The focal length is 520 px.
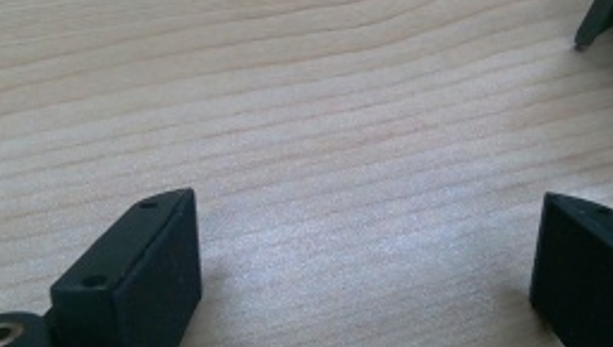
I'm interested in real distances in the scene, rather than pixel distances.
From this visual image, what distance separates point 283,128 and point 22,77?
71 millimetres

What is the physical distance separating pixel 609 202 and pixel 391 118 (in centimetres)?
5.5

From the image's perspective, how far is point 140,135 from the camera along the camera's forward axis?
13.0cm

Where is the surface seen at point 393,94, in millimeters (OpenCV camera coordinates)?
(23, -20, 136)

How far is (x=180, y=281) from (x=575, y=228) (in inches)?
2.48

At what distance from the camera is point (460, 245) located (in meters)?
0.115

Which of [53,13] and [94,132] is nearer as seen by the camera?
[94,132]

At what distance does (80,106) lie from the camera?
0.441 feet

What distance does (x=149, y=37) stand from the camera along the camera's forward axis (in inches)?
5.77

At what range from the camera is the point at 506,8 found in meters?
0.152

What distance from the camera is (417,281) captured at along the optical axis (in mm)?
111

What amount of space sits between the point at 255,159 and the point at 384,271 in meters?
0.041

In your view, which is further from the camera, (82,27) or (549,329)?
(82,27)

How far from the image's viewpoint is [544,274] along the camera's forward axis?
8.9 centimetres

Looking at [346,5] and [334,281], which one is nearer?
[334,281]

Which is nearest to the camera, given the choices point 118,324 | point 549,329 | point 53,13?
point 118,324

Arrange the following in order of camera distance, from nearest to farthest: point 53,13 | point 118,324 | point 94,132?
point 118,324 → point 94,132 → point 53,13

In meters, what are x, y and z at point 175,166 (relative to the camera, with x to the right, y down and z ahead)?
(-0.031, -0.002, 0.125)

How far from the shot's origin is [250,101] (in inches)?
5.33

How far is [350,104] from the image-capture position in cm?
13.5

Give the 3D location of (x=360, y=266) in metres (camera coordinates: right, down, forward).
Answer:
(0.012, 0.020, 0.112)

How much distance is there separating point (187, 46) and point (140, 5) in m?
0.022

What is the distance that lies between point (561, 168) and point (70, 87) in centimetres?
12.6
